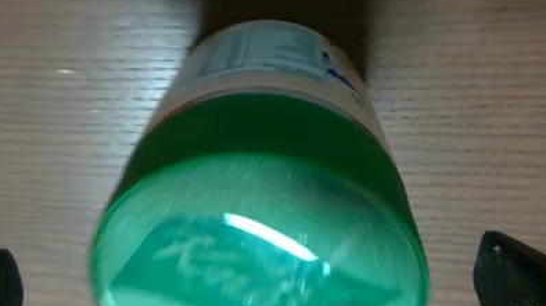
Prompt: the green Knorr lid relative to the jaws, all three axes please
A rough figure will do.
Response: It's 4 mm right, 15 mm up and 9 mm back.

